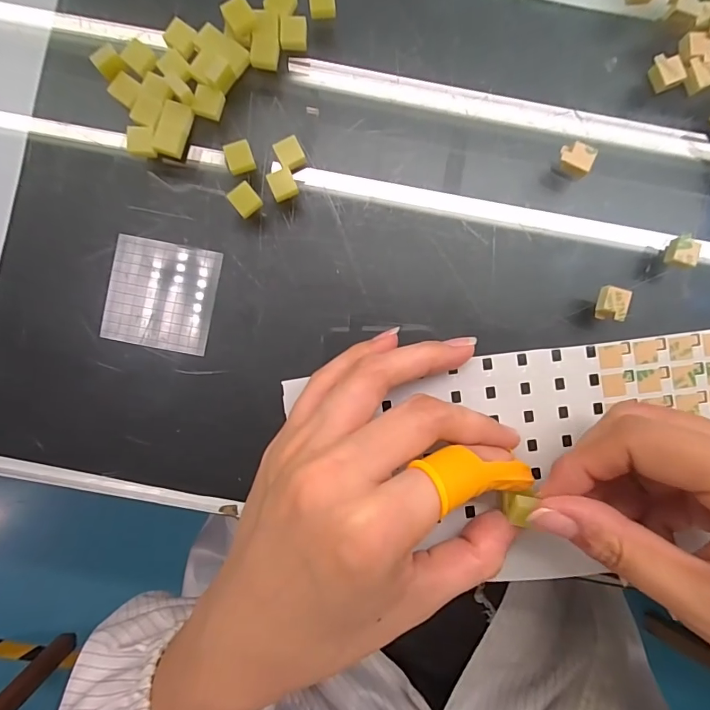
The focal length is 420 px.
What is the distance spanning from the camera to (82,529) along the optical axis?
1410 mm

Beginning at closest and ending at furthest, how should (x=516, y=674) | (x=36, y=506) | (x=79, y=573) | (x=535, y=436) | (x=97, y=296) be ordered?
1. (x=535, y=436)
2. (x=516, y=674)
3. (x=36, y=506)
4. (x=79, y=573)
5. (x=97, y=296)

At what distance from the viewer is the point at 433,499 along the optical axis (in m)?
0.127

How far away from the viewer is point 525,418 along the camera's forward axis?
6.91 inches

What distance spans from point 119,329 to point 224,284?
60.8 cm

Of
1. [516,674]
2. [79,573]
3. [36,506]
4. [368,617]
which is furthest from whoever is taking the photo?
[79,573]

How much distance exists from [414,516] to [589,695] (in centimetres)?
26.4

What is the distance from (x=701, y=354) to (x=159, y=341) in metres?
2.514

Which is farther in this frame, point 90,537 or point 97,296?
point 97,296

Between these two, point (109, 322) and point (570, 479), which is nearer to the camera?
point (570, 479)

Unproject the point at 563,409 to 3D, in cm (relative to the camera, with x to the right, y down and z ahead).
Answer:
(8.7, 2.3, 17.6)

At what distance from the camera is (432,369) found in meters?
0.159

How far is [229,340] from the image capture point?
2.478 meters

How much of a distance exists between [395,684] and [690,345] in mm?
267

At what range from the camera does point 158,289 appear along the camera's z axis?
234.8cm

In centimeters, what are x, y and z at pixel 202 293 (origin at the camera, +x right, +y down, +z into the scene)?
(-85.8, -34.8, 237.6)

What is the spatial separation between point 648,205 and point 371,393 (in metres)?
0.797

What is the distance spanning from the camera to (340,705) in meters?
0.270

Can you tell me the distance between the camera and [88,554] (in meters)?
1.438

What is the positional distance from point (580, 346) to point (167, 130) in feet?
0.628

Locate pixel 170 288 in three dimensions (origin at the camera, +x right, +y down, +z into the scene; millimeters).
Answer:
(-1031, -372, 2363)

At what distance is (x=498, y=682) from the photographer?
0.268m

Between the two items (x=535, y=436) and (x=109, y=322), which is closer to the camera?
(x=535, y=436)
